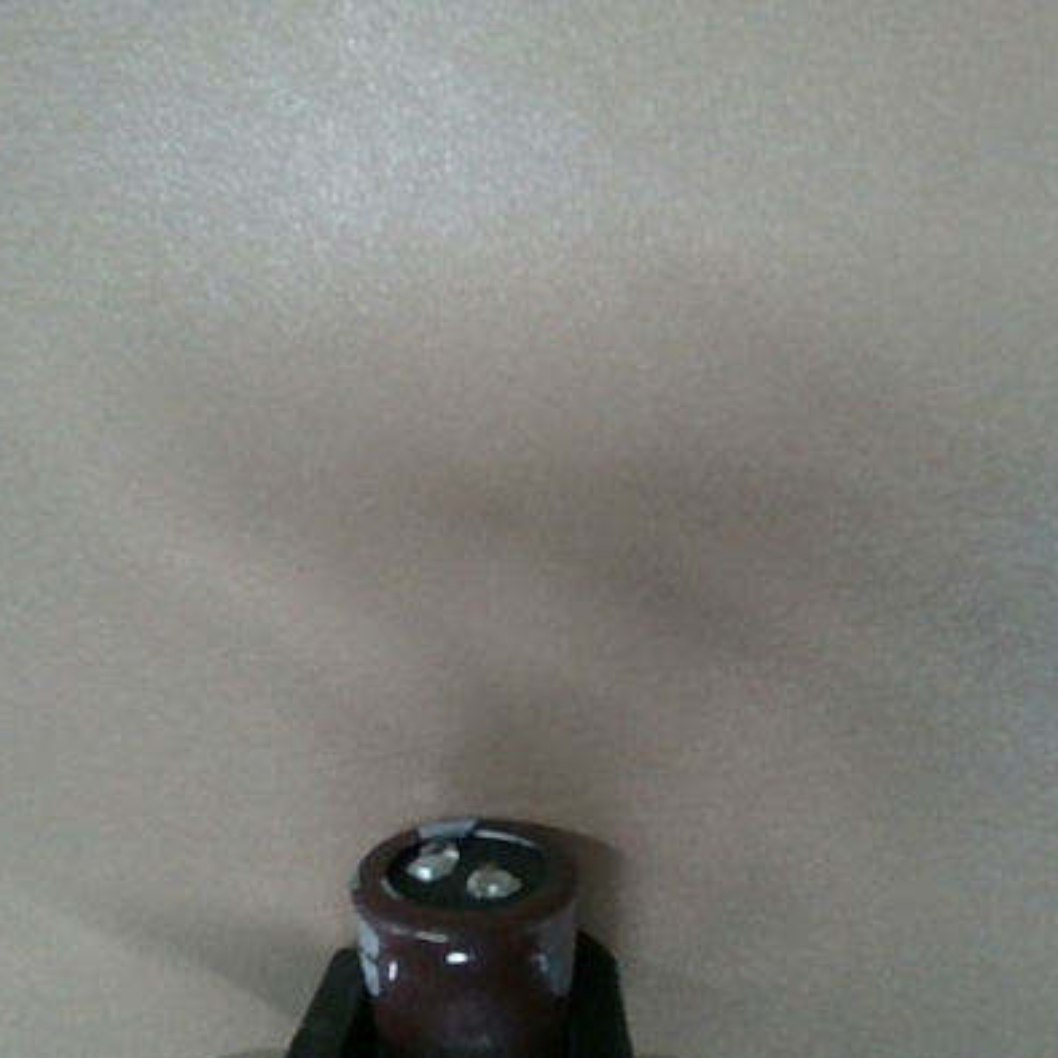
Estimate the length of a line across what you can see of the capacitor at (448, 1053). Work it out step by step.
Physical size: about 2.5 cm
Endpoints: (379, 1053), (570, 1053)
Size in the image = 570 - 379 = 191 px
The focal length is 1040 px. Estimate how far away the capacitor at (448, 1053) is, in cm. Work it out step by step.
Distance from the camera = focal length * physical size / size in the image = 1040 * 2.5 / 191 = 13.6 cm
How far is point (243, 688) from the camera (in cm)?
14.9
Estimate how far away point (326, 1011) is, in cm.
14.0
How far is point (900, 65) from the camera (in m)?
0.12
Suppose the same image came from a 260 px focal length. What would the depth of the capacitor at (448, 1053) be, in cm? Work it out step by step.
Distance from the camera = focal length * physical size / size in the image = 260 * 2.5 / 191 = 3.4 cm
